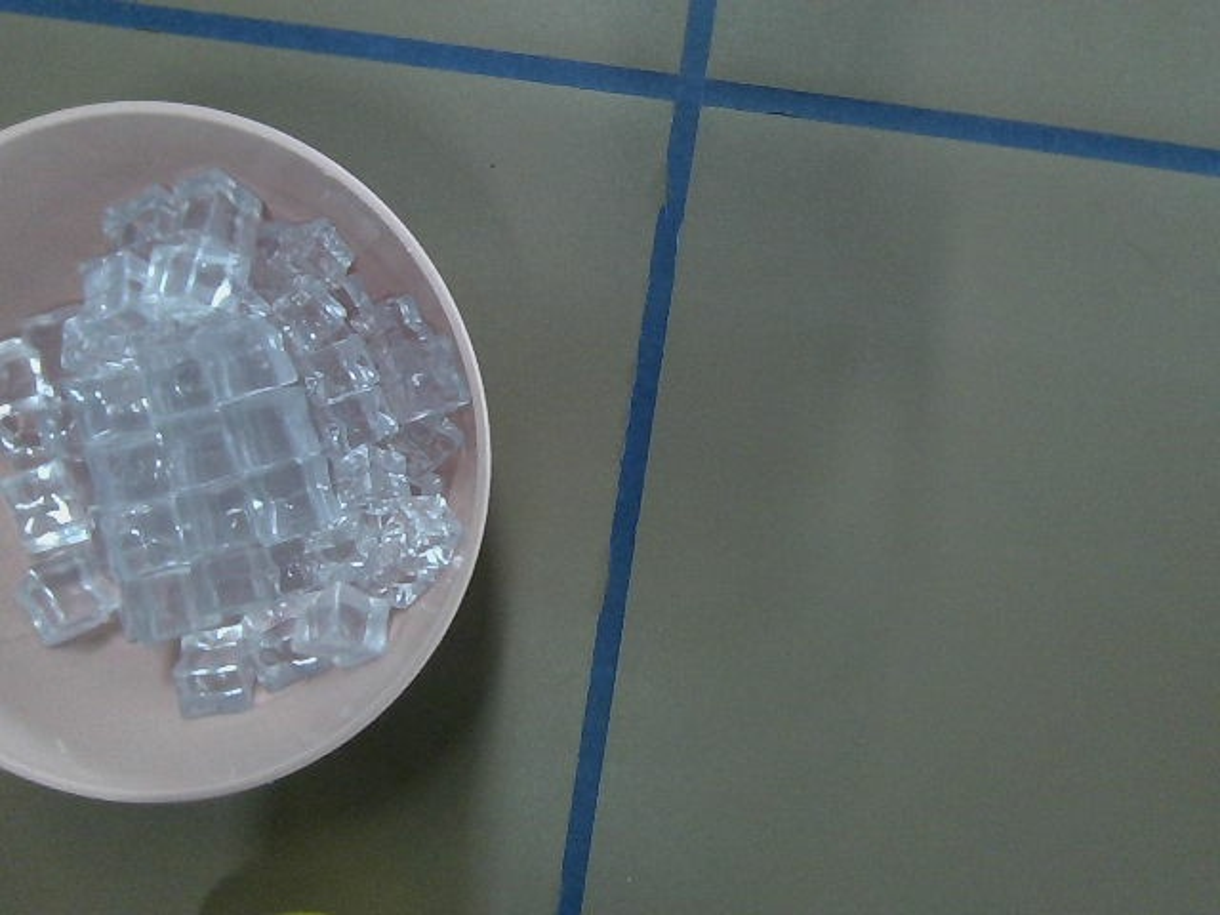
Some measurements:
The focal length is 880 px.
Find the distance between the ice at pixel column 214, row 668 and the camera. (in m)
Approx. 0.303 metres.

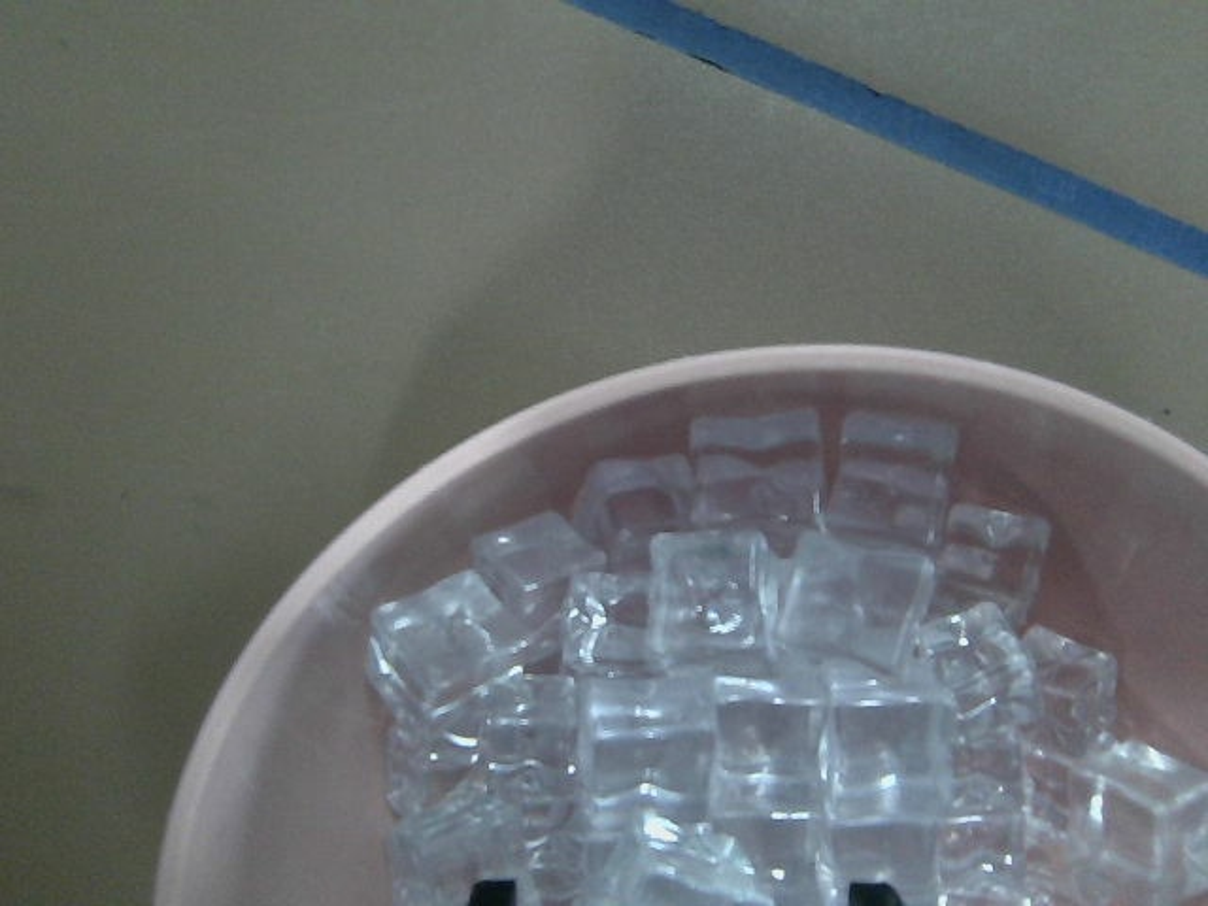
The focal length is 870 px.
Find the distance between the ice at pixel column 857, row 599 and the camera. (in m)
Approx. 0.161 metres.

